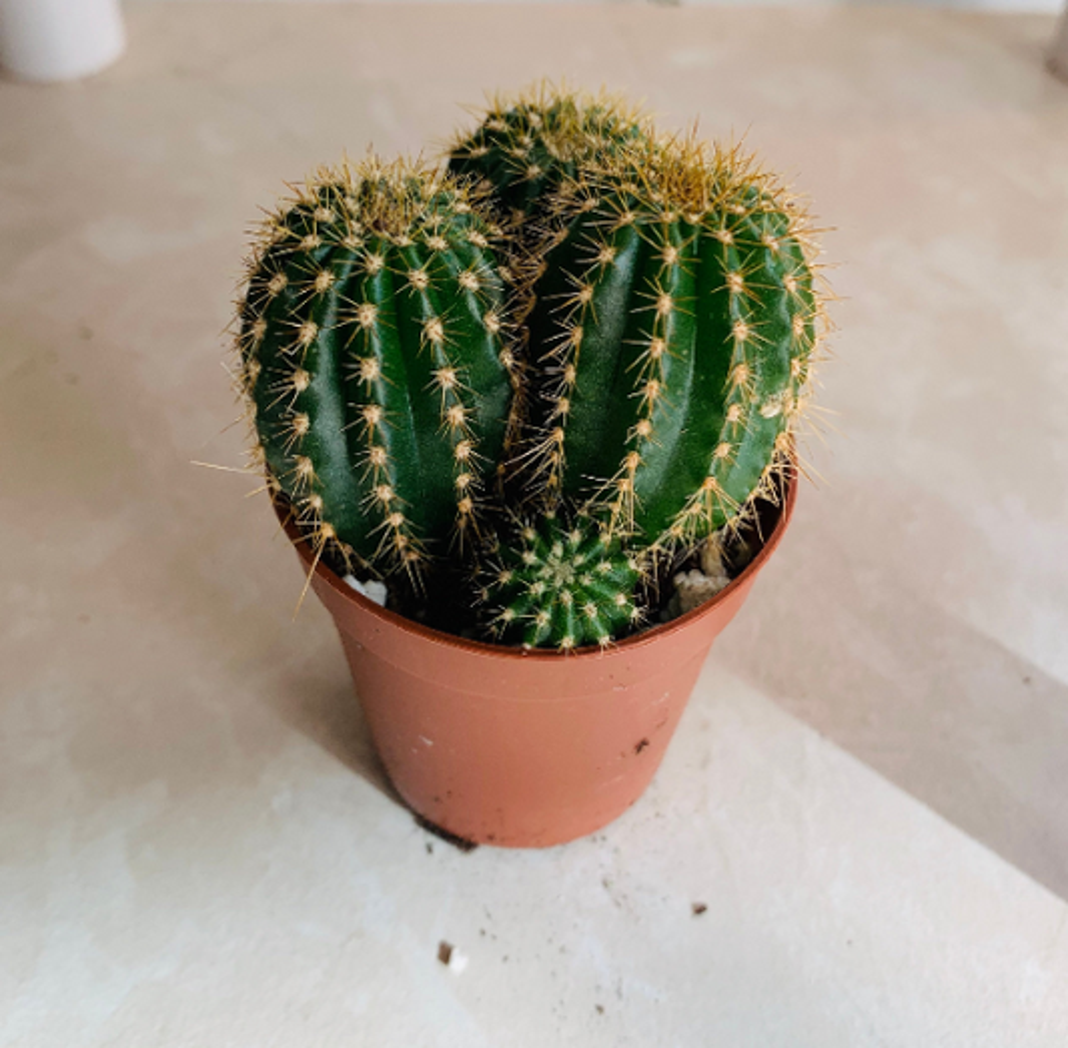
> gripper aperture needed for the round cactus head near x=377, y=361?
4 centimetres
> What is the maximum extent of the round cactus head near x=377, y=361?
6 centimetres
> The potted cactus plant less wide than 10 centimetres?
Yep
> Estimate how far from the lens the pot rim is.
23 centimetres
